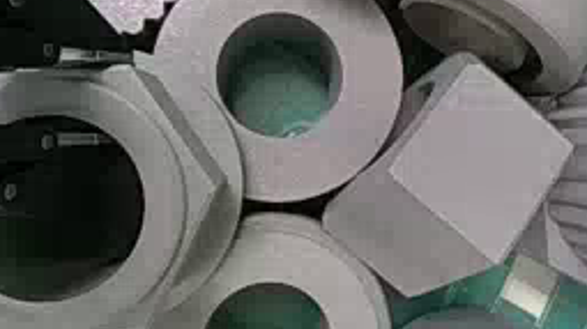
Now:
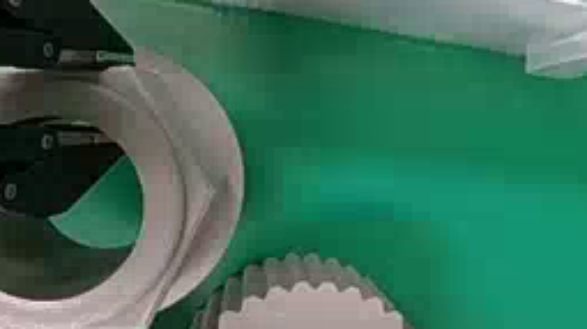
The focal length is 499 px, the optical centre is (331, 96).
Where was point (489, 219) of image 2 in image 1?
out of view
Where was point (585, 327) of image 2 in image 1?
out of view
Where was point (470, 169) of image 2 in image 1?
out of view
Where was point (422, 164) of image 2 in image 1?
out of view
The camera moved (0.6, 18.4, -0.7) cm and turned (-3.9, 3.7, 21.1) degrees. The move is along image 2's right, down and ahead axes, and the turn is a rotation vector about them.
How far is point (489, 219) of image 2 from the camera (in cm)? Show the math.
Same point in image 1: out of view, so can't triangulate
Estimated depth ≈ 25.6 cm
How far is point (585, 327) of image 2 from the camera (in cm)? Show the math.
Same point in image 1: out of view, so can't triangulate
Estimated depth ≈ 25.9 cm
